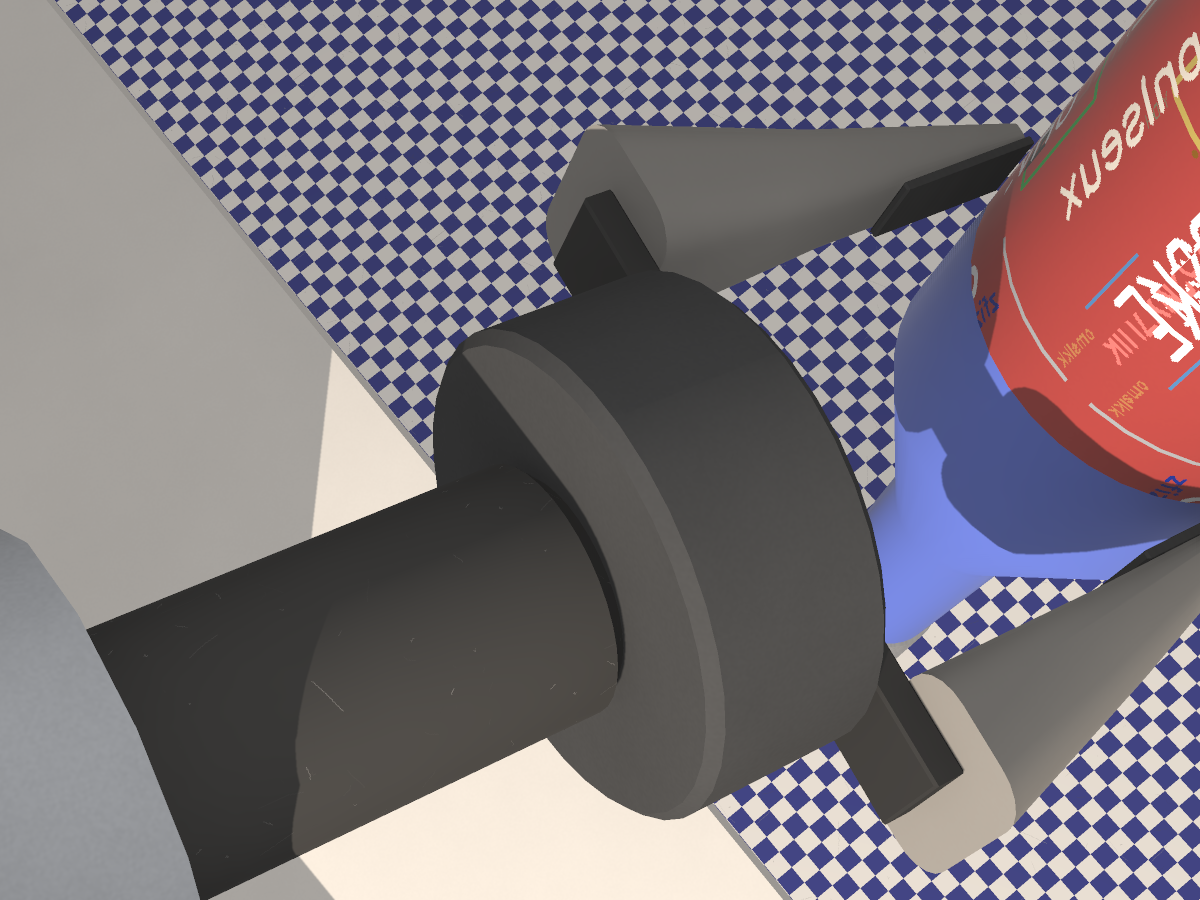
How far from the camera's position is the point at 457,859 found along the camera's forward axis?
22.73 inches

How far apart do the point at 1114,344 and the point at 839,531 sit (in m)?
0.070

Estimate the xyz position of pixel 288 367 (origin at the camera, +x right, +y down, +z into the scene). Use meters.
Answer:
(-0.095, -0.025, 0.631)

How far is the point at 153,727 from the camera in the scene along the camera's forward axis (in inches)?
10.96

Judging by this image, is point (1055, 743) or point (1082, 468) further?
point (1082, 468)

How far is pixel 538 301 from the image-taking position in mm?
1483

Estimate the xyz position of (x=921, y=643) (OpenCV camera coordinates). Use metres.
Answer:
(0.212, 0.128, 1.371)

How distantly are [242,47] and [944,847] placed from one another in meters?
1.340

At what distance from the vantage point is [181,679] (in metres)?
0.282

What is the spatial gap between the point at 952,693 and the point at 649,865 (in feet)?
0.880

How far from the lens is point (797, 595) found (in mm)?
300

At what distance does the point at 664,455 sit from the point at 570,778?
0.301 m

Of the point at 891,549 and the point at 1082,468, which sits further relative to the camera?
the point at 891,549

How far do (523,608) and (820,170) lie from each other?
4.20 inches

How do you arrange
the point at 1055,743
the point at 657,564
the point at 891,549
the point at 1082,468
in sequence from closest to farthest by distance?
the point at 657,564, the point at 1055,743, the point at 1082,468, the point at 891,549

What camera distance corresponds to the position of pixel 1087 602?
1.116ft

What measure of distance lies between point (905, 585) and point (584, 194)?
0.147 m

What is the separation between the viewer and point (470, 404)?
0.333 metres

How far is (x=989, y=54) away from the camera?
1.498 metres

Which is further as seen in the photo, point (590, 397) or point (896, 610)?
point (896, 610)

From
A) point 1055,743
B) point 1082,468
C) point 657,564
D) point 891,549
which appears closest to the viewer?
point 657,564

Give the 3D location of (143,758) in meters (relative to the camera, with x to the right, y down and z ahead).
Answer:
(-0.057, 0.038, 0.259)

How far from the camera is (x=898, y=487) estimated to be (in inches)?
17.31
